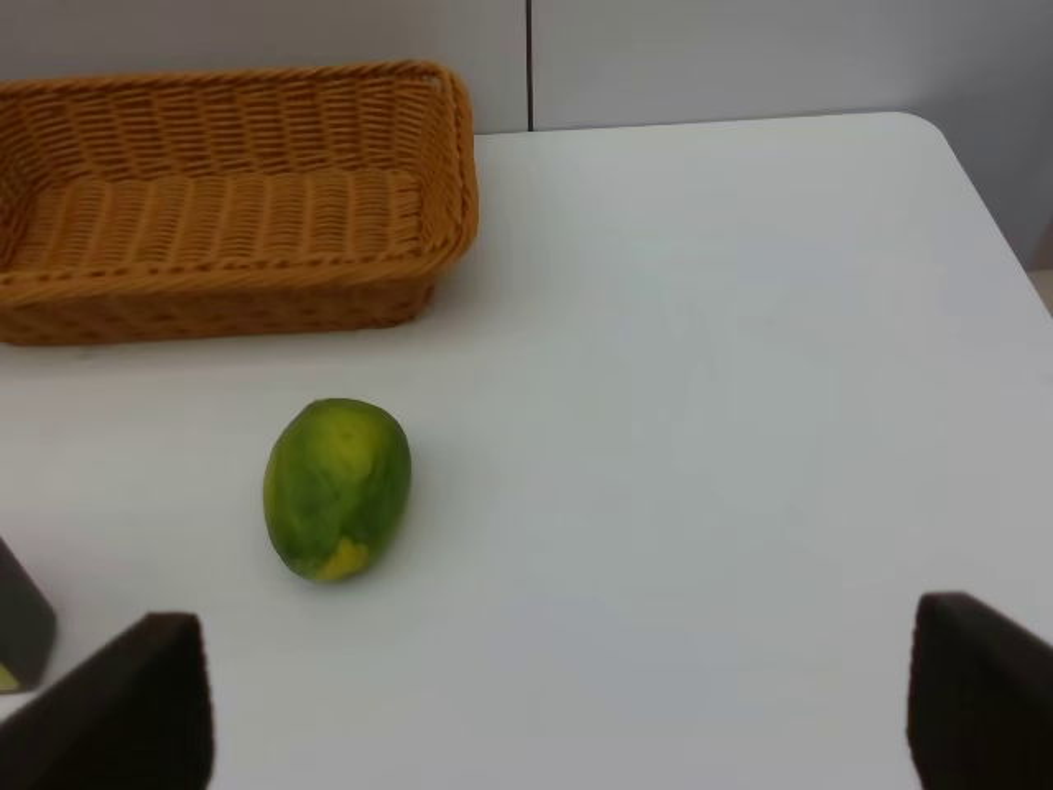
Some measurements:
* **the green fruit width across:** 6.1 cm
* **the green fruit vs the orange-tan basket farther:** the orange-tan basket
